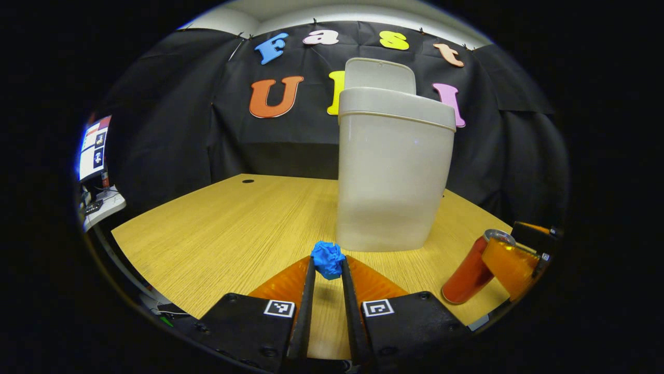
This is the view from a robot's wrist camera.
Question: please estimate depth for the point at (x=265, y=103)
[centimetres]
Answer: 66.8 centimeters

Question: What is the distance between the camera and the point at (x=378, y=195)? [centimetres]
Answer: 21.6 centimeters

Question: Which of the point at (x=337, y=296) and the point at (x=335, y=237) is the camera farther from?
Answer: The point at (x=335, y=237)

Question: From the camera's point of view, is the point at (x=458, y=235) more than 17 centimeters away?
Answer: Yes

Question: How far is the point at (x=240, y=156) beyond the point at (x=240, y=227) as seen from the camera? [centimetres]
Answer: 44.4 centimeters

